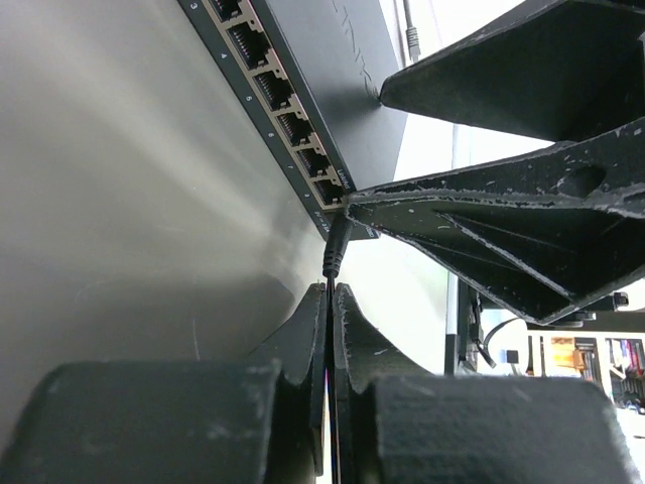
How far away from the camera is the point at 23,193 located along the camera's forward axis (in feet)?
0.228

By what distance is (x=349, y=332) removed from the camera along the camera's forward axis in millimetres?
96

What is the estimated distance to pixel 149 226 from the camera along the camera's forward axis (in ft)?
0.304

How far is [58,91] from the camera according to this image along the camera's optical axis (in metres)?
0.076

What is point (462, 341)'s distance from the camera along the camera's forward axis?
1.384 ft

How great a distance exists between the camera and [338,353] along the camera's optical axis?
84 millimetres

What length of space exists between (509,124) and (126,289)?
16.3 centimetres

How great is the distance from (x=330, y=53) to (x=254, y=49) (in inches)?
1.26

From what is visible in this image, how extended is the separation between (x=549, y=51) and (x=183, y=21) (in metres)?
0.124

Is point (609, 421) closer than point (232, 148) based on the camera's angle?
Yes

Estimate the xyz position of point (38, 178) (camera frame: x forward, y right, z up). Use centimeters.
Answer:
(7.2, -5.3, 1.2)

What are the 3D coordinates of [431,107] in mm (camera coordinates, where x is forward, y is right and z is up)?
(175, 46, 60)

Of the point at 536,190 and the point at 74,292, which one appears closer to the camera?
the point at 74,292

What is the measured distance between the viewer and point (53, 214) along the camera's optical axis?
0.074 metres

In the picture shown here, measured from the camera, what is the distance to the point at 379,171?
0.175m

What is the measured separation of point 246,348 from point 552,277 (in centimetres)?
9.8

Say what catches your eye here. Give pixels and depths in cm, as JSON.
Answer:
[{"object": "dark switch", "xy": [333, 71], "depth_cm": 13.8}, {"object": "black plug", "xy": [335, 247], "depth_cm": 14.9}]
